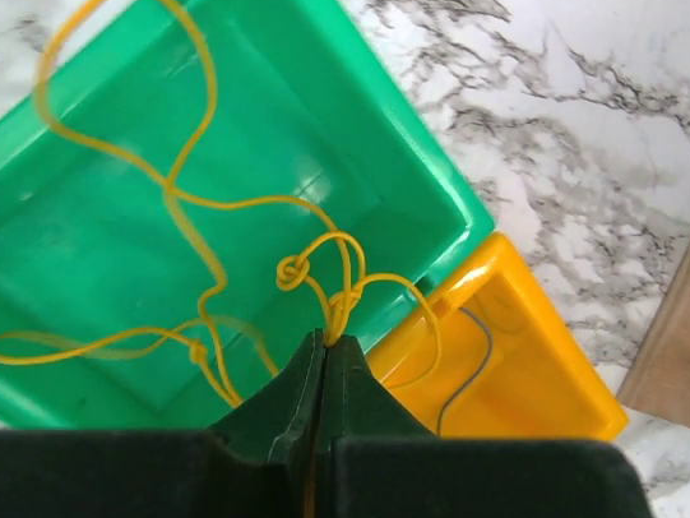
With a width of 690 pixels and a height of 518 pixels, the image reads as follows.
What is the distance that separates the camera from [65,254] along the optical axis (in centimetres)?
20.3

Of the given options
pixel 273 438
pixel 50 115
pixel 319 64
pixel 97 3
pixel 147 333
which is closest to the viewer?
pixel 273 438

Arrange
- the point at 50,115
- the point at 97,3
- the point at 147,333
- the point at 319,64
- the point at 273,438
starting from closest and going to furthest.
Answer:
the point at 273,438 < the point at 50,115 < the point at 319,64 < the point at 97,3 < the point at 147,333

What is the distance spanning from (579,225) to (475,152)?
8.2 centimetres

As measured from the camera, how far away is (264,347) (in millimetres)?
219

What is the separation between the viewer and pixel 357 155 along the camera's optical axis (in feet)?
0.685

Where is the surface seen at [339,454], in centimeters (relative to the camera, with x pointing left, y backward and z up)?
(0.0, -3.1, -1.3)

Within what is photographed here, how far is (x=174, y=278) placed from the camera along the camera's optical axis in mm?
217

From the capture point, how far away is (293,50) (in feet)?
0.561

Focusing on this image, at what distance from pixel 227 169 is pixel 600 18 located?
0.206m

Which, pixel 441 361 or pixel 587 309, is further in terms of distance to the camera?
pixel 587 309

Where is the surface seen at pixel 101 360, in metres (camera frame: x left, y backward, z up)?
(0.105, -0.215, -0.044)

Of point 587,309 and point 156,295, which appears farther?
point 587,309

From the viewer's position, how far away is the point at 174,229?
0.213m

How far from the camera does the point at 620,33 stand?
26.5 cm

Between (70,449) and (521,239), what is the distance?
0.267m

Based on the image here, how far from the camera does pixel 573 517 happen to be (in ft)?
0.094

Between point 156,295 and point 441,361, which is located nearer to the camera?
point 156,295

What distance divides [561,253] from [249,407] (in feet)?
0.796

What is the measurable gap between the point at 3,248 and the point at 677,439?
431 millimetres

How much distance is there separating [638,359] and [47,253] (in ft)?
1.108

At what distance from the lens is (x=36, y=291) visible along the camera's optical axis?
20.3 centimetres

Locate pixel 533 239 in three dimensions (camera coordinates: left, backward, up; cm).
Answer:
(-10.5, -27.5, 1.1)
